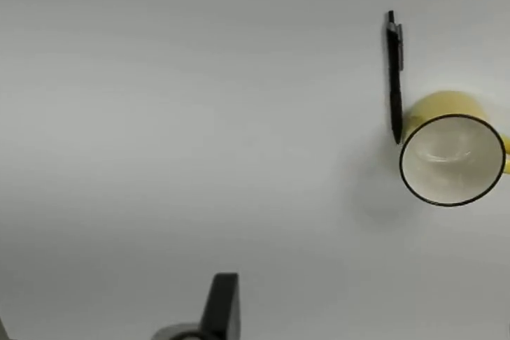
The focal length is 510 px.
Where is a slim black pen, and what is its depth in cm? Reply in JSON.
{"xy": [394, 29], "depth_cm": 51.4}
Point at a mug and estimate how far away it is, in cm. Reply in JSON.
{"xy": [457, 151], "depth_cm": 56.2}
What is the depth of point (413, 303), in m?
0.719
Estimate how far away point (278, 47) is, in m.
0.547
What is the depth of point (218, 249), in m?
0.719
